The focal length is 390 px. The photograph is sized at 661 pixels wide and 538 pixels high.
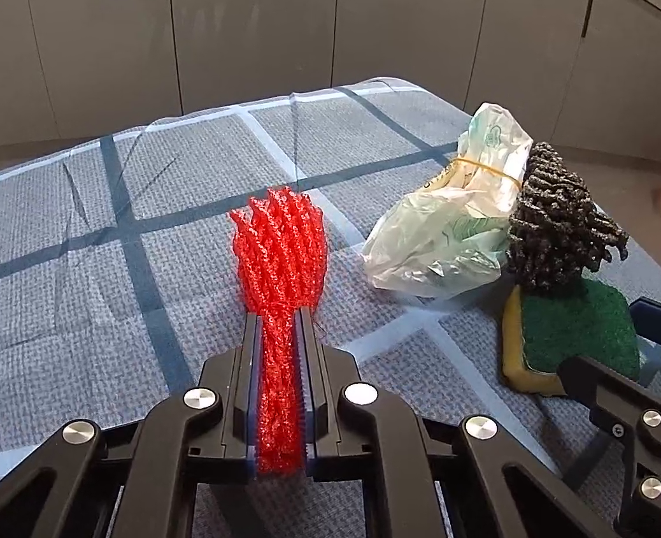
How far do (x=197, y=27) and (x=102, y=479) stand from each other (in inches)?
40.95

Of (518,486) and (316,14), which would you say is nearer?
(518,486)

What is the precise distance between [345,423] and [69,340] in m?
0.125

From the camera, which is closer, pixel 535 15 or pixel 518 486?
pixel 518 486

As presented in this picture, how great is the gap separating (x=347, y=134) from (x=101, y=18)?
931mm

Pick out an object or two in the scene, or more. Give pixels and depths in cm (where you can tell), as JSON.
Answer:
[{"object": "checked tablecloth", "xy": [23, 252], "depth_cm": 16.2}, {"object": "red foam net", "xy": [277, 252]}]

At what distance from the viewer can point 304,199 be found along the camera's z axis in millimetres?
164

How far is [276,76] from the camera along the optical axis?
0.962 metres

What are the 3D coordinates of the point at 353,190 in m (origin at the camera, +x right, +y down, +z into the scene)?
(0.014, -0.045, 0.229)

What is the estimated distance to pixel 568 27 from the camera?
0.898 meters

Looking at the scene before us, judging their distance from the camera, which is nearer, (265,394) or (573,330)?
(265,394)

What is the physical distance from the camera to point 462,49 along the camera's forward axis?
951 mm

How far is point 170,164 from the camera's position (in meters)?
0.224

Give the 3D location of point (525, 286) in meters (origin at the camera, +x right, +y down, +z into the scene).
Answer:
(0.086, 0.010, 0.158)

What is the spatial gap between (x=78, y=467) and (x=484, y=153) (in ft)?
0.728

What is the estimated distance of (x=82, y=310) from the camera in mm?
147

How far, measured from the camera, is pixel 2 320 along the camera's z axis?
0.442 ft

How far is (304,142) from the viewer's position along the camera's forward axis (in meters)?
0.259
